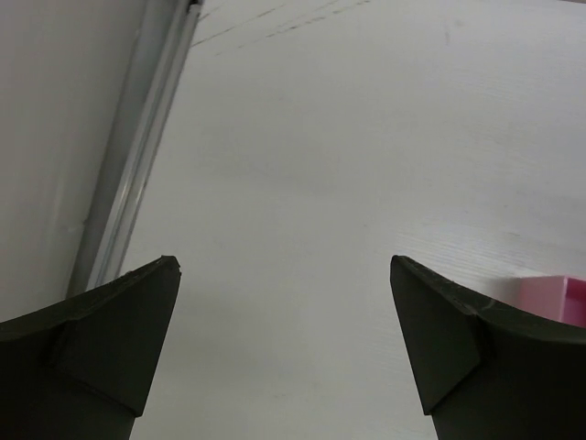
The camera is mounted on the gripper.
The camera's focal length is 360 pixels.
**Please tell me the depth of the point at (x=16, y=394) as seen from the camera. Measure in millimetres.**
66 mm

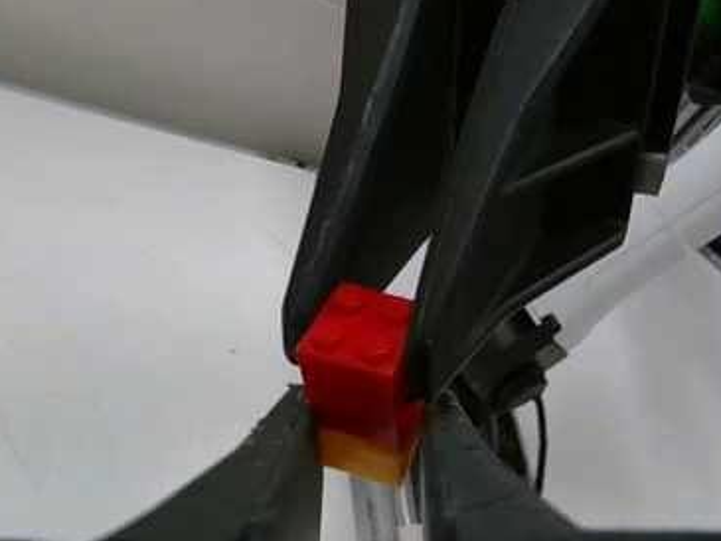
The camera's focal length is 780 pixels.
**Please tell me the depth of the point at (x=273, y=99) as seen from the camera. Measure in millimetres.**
740 mm

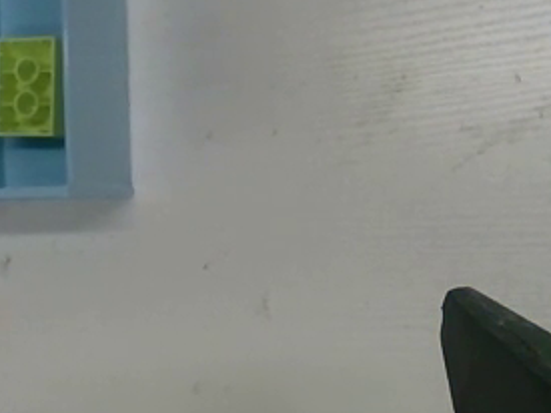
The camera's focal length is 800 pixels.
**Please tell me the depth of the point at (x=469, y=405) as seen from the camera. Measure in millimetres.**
134 mm

